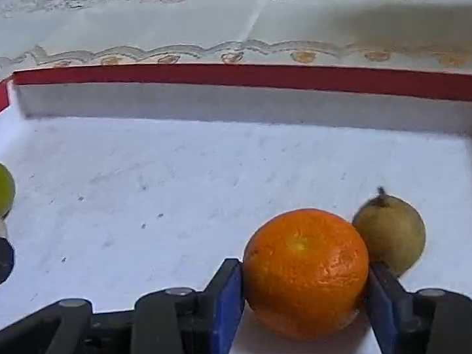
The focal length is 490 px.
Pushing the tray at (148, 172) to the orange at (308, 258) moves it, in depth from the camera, closer
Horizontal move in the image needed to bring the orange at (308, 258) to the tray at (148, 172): left.
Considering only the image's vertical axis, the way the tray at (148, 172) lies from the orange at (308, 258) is up.
